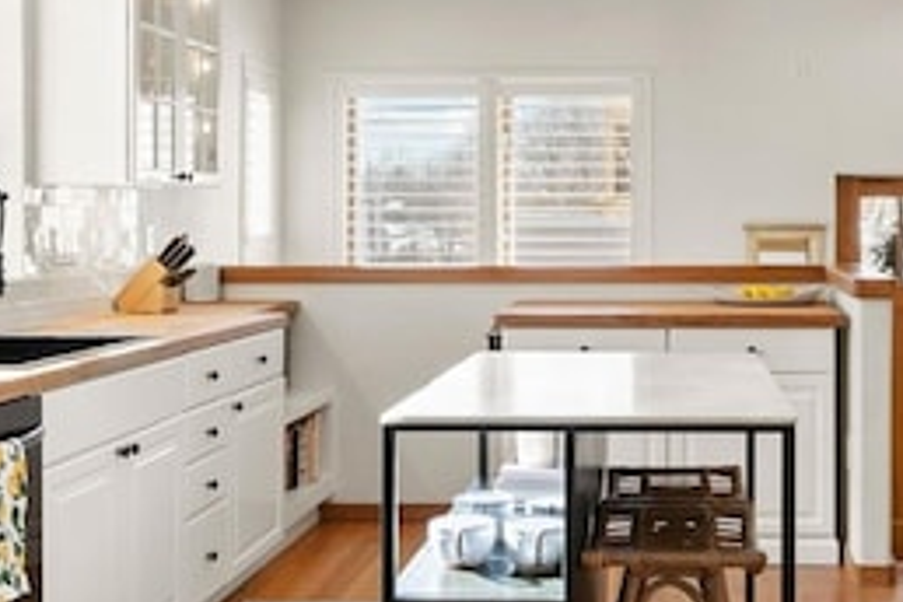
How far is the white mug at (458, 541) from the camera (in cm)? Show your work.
Opposite edges: (427, 540), (497, 540)
Actual span ≈ 13.2 cm
Span in pixels = 497 - 427 = 70 px
Focal length ≈ 1430 px
Distance = focal length * actual span / span in pixels = 1430 * 13.2 / 70 = 269.7 cm
